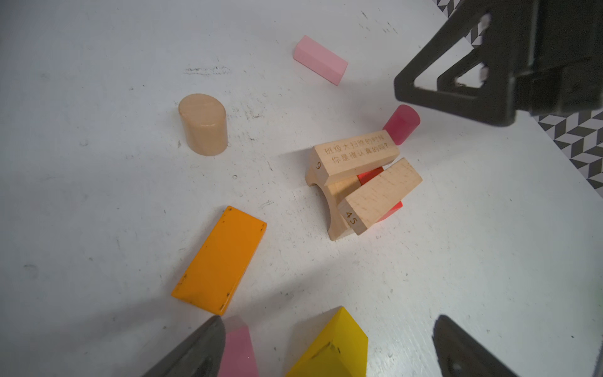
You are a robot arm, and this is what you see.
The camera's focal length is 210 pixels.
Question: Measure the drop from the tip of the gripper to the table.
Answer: 2.1 inches.

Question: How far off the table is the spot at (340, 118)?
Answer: 0.0 inches.

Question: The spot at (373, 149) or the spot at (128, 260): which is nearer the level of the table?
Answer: The spot at (128, 260).

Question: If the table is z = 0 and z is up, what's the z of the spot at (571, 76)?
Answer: 5.3 inches.

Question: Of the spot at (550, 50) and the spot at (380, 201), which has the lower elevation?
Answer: The spot at (380, 201).

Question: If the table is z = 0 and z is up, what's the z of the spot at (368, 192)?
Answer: 1.6 inches.

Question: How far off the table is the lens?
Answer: 6.0 inches.

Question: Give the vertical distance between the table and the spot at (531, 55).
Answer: 5.2 inches.

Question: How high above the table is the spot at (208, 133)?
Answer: 0.9 inches.

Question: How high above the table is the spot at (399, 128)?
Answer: 0.7 inches.

